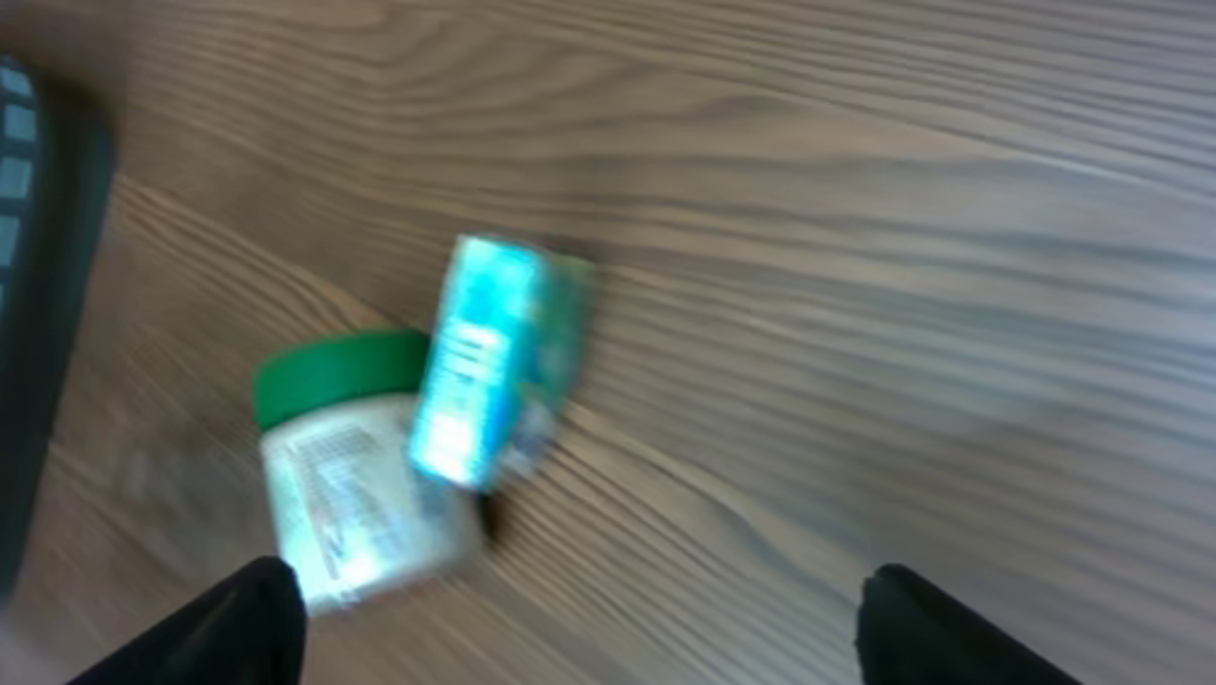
Suppose the green lid gets bumped leftward in the photo. Does that move it toward the centre?
A. yes
B. no
B
To slide the green lid away from the centre of the photo, which side of it should I push, left or right?
A. right
B. left
A
